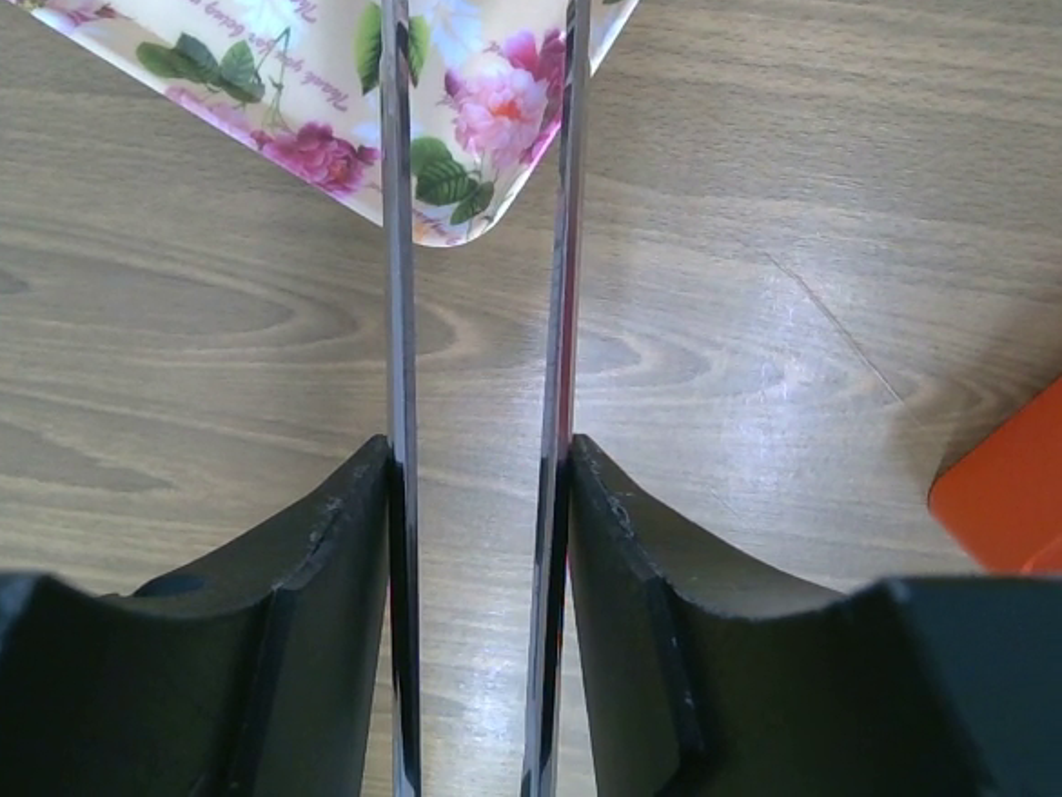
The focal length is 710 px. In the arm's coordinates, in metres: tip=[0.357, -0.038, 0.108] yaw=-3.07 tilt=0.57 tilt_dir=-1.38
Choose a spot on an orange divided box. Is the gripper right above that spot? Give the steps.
Orange divided box: pixel (999, 498)
Spot straight below the gripper: (503, 331)
Error right in the picture ≈ 0.159 m
Error up in the picture ≈ -0.046 m
Picture right, in the arm's axes = (cos(yaw), sin(yaw)) = (cos(-3.07), sin(-3.07)) = (-0.997, -0.072)
Picture up, in the arm's axes = (-sin(yaw), cos(yaw)) = (0.072, -0.997)
Move = error right × picture right + error up × picture up = 0.159 × (-0.997, -0.072) + (-0.046) × (0.072, -0.997) = (-0.162, 0.034) m
Target = tip + move = (0.357, -0.038) + (-0.162, 0.034) = (0.195, -0.004) m
Length of the move = √((-0.162)² + 0.034²) = 0.166 m
Lined up (within 0.02 m)? 0.166 ≥ 0.02, so no
